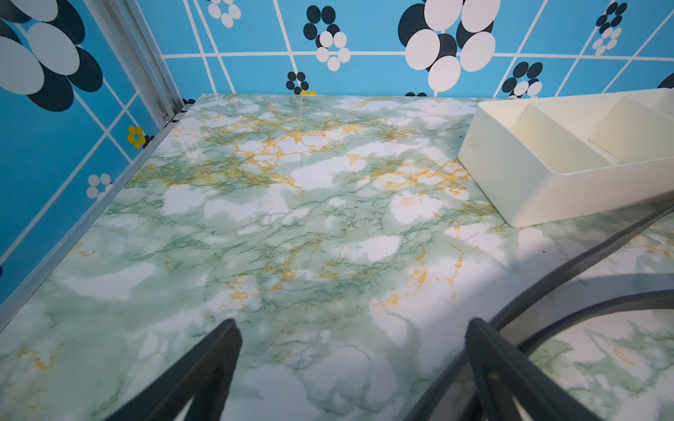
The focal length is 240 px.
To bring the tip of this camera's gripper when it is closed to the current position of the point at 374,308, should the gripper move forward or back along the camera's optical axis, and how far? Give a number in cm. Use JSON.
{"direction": "forward", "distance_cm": 9.0}

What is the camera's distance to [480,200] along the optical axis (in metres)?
0.265

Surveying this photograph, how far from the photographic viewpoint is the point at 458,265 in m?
0.212

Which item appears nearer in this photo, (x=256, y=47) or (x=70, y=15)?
(x=70, y=15)

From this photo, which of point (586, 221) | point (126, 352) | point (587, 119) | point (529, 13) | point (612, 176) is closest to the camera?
point (126, 352)

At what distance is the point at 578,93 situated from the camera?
456 millimetres

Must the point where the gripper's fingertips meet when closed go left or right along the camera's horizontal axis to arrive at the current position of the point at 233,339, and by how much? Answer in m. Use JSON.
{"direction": "left", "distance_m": 0.046}

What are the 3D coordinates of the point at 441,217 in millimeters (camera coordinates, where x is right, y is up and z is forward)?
(97, -19, 247)

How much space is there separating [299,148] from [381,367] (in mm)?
250

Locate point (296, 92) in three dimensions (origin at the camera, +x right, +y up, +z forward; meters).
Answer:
(-0.094, 0.183, 0.434)

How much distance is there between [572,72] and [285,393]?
625 mm

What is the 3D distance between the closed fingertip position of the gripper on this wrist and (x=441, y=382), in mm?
104

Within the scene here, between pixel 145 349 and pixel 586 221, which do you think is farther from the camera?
pixel 586 221

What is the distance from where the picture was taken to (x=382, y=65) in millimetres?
411

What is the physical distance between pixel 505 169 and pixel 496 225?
0.053 m

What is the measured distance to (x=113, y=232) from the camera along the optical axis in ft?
0.733

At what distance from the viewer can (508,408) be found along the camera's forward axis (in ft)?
0.256

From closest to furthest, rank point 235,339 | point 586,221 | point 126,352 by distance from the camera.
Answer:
point 235,339 → point 126,352 → point 586,221

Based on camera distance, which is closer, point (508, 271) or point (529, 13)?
point (508, 271)

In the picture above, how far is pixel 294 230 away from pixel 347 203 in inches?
2.46

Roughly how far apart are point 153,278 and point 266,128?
22.6 cm

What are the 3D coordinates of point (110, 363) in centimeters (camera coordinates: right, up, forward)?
(-15.8, -10.3, 15.7)

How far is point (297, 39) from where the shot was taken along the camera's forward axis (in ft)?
1.251

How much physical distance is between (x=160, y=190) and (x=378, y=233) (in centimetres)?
24.3

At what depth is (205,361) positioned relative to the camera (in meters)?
0.075

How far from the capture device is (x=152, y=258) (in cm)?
20.7

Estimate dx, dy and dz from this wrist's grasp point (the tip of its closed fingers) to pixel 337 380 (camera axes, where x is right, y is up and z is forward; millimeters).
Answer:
(-7, -62, 59)
